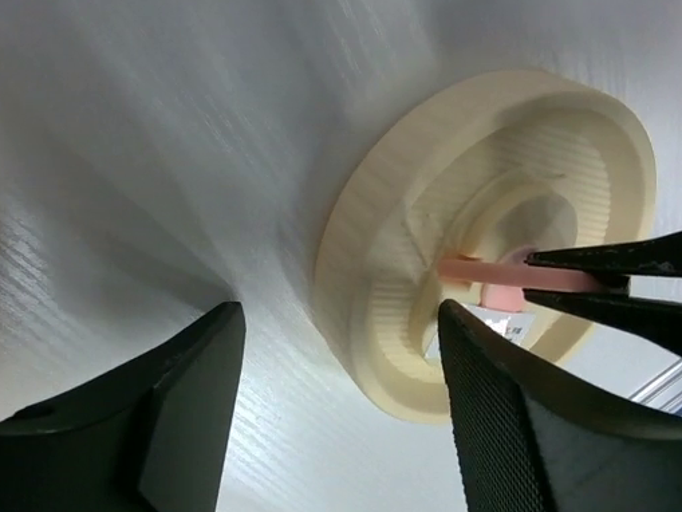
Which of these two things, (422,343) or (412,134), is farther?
(422,343)

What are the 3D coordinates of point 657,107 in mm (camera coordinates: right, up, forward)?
(108, 51, 177)

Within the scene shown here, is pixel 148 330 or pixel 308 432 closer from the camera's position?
pixel 148 330

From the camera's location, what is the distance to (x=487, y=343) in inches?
4.14

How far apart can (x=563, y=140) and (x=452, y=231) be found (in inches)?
1.63

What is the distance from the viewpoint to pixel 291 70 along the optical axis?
116 mm

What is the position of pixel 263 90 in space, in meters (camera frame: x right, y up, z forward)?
(-0.017, 0.037, 0.116)

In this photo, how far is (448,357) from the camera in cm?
12.9

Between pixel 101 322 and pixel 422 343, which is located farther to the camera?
pixel 422 343

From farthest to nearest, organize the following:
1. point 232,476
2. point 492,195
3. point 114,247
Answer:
point 232,476 → point 492,195 → point 114,247

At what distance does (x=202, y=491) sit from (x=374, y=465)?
14.3cm

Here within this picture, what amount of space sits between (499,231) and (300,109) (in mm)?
65

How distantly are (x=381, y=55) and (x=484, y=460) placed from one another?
0.09m

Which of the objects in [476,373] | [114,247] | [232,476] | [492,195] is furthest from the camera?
[232,476]

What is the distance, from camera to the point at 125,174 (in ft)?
0.37

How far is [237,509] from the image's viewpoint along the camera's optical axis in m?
0.21

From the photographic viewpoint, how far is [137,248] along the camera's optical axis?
0.12m

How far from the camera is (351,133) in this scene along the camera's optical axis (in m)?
0.13

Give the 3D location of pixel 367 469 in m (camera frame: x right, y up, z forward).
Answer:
(0.012, -0.095, 0.234)

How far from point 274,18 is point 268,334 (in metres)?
0.09

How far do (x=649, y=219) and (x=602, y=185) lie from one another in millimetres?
26

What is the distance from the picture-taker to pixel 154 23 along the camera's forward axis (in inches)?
3.92

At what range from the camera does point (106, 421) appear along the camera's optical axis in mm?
64
